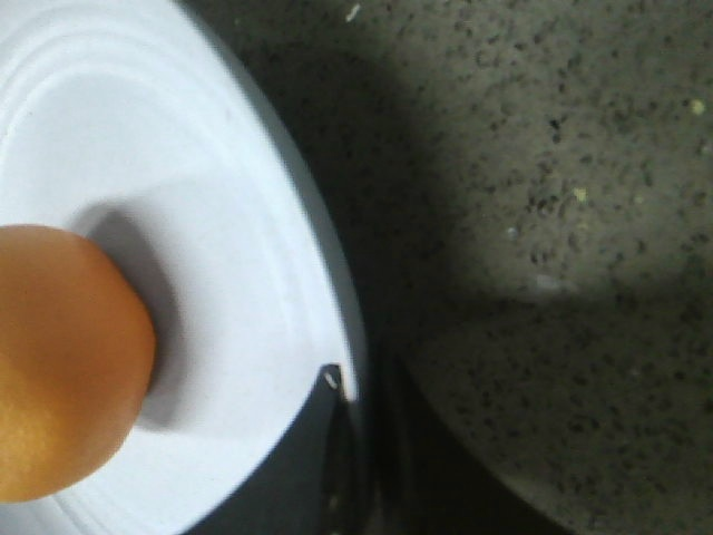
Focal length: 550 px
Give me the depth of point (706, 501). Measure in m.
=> About 0.106 metres
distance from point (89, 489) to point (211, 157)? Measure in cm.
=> About 12.9 centimetres
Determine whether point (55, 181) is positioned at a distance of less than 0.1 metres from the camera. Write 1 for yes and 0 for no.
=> 0
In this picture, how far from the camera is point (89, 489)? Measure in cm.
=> About 19.0 centimetres
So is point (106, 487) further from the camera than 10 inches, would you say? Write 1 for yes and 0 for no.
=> 0
